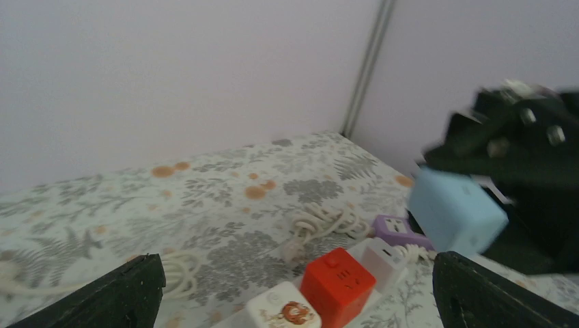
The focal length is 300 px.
In a depth image where larger numbers mean farther from the camera, which would have the larger value, the red cube adapter seen at 339,283 or the purple block seen at 394,231?
The purple block
Reading the picture as a north-up map, is the red cube adapter seen at 339,283 further south than the purple block seen at 394,231?
Yes
